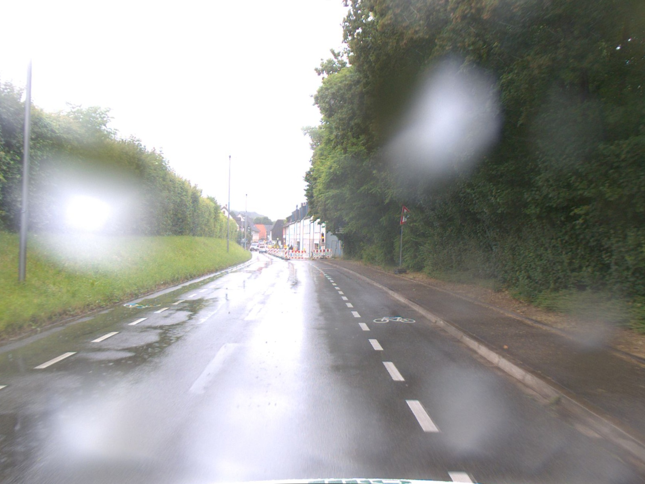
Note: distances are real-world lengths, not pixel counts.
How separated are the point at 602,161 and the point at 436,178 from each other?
46.6 feet

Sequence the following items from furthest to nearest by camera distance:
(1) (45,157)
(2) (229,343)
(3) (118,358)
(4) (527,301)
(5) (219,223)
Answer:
(5) (219,223) → (1) (45,157) → (4) (527,301) → (2) (229,343) → (3) (118,358)

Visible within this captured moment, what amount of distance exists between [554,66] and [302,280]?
6572 cm

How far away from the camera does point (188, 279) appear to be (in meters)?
25.2

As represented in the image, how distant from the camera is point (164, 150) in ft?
120

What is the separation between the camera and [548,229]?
13.1m

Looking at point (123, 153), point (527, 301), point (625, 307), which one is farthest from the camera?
point (123, 153)

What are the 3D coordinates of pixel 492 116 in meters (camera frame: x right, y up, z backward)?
(3.12, 2.20, -11.95)

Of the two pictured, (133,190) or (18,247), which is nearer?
(18,247)

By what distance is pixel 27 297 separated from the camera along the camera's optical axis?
12162 mm

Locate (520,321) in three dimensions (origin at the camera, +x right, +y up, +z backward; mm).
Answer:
(3549, -1355, -11646)

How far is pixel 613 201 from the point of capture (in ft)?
33.9

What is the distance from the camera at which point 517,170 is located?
12.7 metres

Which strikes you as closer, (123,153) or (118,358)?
(118,358)

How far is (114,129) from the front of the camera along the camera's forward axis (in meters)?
23.2

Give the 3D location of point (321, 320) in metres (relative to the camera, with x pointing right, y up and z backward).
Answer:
(-0.03, -1.45, -12.60)

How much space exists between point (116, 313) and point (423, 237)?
17.1 meters

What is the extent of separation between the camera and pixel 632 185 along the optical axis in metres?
9.24

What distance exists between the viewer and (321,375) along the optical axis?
7406mm

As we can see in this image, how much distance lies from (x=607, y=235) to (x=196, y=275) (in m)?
19.1

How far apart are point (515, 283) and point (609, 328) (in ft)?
21.5

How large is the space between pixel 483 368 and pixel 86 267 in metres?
12.7

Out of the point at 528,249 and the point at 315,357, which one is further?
the point at 528,249
